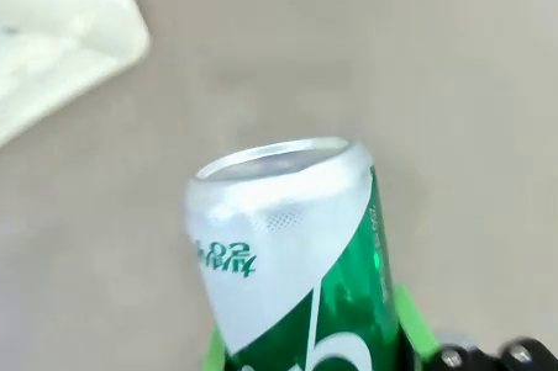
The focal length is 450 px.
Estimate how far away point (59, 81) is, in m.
0.219
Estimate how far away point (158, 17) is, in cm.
25.1
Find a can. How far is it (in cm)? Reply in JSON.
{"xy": [287, 223], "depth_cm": 9.7}
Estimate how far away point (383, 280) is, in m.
0.110
